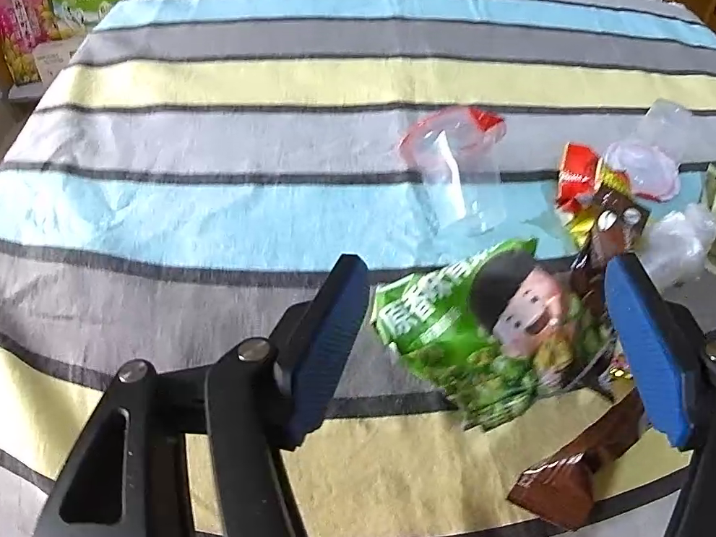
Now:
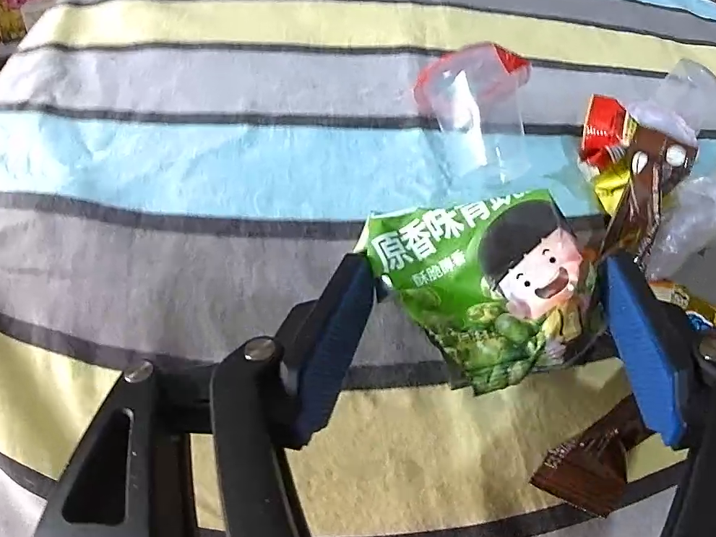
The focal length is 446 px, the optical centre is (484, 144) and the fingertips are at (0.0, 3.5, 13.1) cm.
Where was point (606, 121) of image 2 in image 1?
[581, 168]
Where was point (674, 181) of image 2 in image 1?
[641, 225]
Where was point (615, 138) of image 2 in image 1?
[588, 184]
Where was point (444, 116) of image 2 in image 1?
[429, 171]
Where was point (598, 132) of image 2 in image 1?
[574, 178]
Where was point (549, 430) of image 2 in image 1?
[524, 453]
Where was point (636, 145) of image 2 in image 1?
[609, 190]
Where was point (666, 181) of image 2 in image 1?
[634, 225]
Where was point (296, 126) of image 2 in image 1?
[296, 184]
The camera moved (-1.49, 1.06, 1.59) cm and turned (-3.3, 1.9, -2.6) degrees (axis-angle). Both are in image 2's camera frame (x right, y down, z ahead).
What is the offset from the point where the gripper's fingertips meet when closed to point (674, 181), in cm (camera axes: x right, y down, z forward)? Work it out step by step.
In image 1: (641, 225)
Lens distortion: small
With the camera's turn undone = (641, 225) rotated by (3.3, -1.9, 2.6) degrees = (620, 205)
Disparity in x = 620 - 674 = -54 px
Pixels from centre = 620 - 484 = 136 px
Depth = (focal length * move right - pixels from centre * move ahead) / disparity = (446 * (-1.49) - 136 * 1.59) / (-54) = (-664.54 - 216.24) / (-54) = -880.78 / (-54) = 16.3 cm
Right of the camera ~ 7.4 cm
Down from the camera ~ 1.4 cm
Offset = (right, down, depth) - fingertips = (7.4, 1.4, 16.3) - (0.0, 3.5, 13.1) = (7.4, -2.1, 3.2) cm
Between the fingers? no
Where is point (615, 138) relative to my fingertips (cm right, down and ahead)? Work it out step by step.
In image 1: (588, 184)
Lens distortion: small
With the camera's turn undone = (588, 184) rotated by (3.3, -1.9, 2.6) degrees = (571, 162)
Disparity in x = 571 - 615 = -44 px
Pixels from centre = 571 - 484 = 87 px
Depth = (focal length * move right - pixels from centre * move ahead) / disparity = (446 * (-1.49) - 87 * 1.59) / (-44) = (-664.54 - 138.33) / (-44) = -802.87 / (-44) = 18.2 cm
Right of the camera ~ 5.5 cm
Down from the camera ~ -0.2 cm
Offset = (right, down, depth) - fingertips = (5.5, -0.2, 18.2) - (0.0, 3.5, 13.1) = (5.5, -3.7, 5.1) cm
Between the fingers? no
